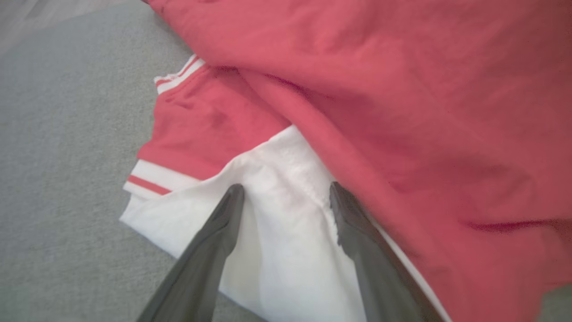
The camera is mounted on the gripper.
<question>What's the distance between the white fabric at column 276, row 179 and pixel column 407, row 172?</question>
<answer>Somewhere around 5.8 centimetres.</answer>
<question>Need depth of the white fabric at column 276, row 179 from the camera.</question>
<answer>About 10.2 centimetres.</answer>
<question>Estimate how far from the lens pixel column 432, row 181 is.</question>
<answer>I'd say 9.4 centimetres.</answer>
